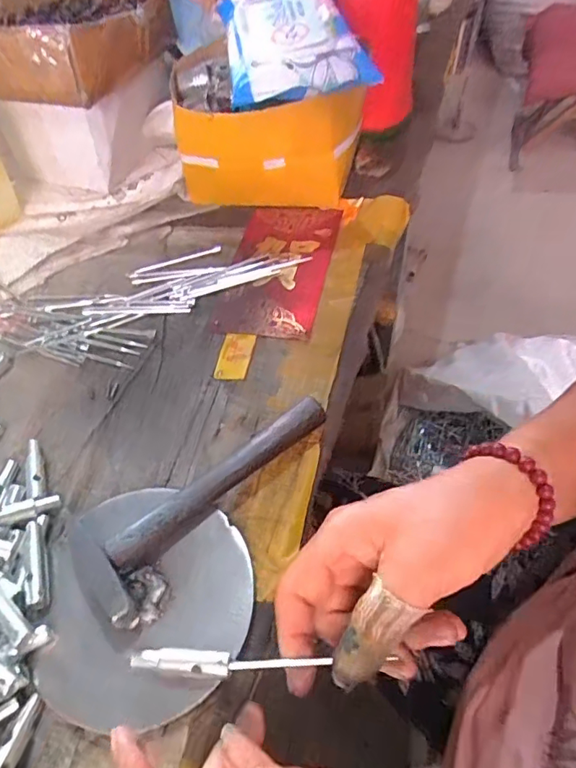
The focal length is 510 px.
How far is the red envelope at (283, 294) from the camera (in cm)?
44.9
